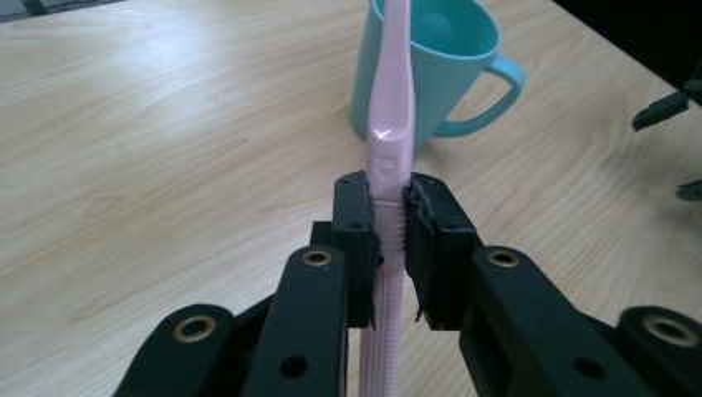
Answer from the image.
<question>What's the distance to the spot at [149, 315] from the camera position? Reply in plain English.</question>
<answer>The scene depth at the spot at [149, 315] is 19.2 cm.</answer>
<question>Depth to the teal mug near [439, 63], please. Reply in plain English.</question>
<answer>The distance from the camera to the teal mug near [439, 63] comes out to 21.2 cm.</answer>
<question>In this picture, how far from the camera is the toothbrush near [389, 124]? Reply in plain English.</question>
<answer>Looking through the camera, the toothbrush near [389, 124] is about 9.4 cm away.</answer>
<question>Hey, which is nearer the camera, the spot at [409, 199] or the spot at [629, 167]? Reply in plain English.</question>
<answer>When the spot at [409, 199] and the spot at [629, 167] are compared by distance to the camera, the closer is the spot at [409, 199].</answer>
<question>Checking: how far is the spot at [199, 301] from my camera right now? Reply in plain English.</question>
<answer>The estimated depth of the spot at [199, 301] from the camera is 20.3 cm.</answer>
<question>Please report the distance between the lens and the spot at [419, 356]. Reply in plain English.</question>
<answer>The image puts the spot at [419, 356] at a depth of 21.4 cm.</answer>
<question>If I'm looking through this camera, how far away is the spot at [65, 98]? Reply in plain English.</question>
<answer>Looking through the camera, the spot at [65, 98] is about 25.2 cm away.</answer>
